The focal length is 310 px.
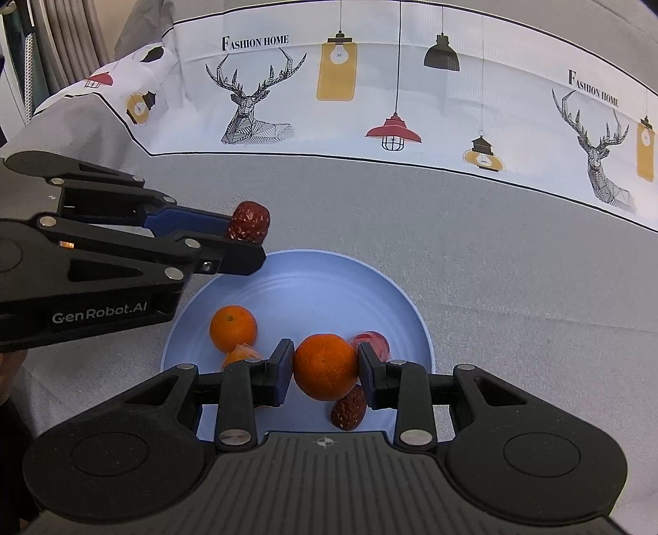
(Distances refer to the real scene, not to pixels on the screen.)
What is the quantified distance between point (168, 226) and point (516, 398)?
0.165 m

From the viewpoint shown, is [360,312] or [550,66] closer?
[360,312]

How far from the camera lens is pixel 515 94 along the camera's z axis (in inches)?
14.29

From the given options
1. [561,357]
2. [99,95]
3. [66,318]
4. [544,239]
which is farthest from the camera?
[99,95]

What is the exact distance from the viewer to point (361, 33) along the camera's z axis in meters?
0.386

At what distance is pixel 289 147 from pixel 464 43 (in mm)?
336

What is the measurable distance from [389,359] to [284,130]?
0.390m

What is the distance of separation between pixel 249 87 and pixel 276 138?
0.466 feet

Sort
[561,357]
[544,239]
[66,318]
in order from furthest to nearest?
[544,239], [561,357], [66,318]

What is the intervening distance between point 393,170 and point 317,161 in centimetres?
10.4

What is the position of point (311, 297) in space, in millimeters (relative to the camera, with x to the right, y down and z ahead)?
(-12, 18, 262)

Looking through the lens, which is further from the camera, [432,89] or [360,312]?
[432,89]

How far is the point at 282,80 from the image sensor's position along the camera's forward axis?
44.8 centimetres

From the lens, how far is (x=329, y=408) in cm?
20.6

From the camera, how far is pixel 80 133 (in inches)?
12.68

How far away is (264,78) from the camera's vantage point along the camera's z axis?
0.455 metres

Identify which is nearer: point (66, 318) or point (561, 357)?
point (66, 318)

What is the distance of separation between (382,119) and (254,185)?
22.2 centimetres

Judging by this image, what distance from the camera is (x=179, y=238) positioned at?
4.78 inches

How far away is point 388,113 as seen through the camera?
1.387ft

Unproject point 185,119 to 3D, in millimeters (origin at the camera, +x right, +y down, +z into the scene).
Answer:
(-273, -304, 497)

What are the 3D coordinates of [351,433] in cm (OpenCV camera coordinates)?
(0.5, 3.3, 5.8)

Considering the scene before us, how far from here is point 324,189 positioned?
0.362 meters
